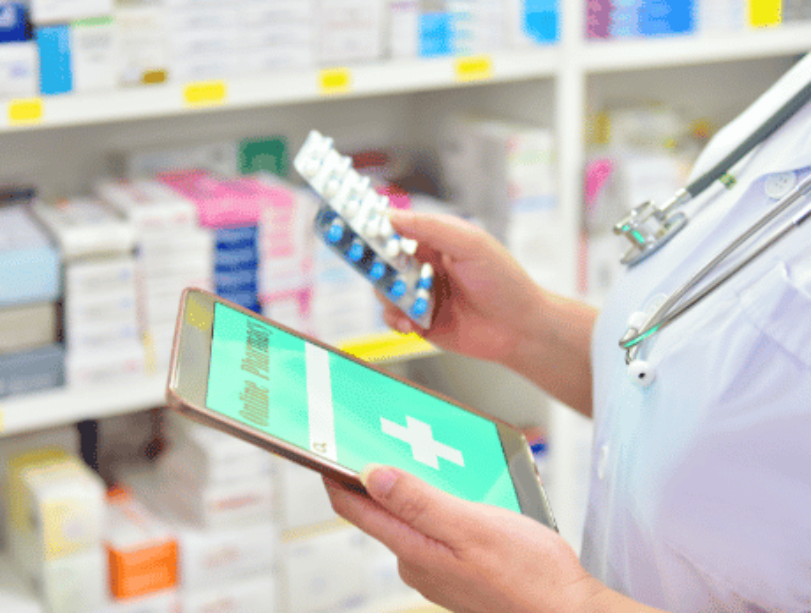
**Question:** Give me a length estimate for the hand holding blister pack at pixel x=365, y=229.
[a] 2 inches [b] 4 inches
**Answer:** [b] 4 inches

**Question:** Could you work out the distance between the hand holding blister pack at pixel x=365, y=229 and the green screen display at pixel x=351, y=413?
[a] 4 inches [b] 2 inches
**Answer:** [a] 4 inches

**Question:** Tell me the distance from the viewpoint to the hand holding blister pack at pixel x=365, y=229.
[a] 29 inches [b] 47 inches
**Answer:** [a] 29 inches

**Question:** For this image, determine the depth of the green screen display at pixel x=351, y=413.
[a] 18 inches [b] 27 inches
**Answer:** [b] 27 inches

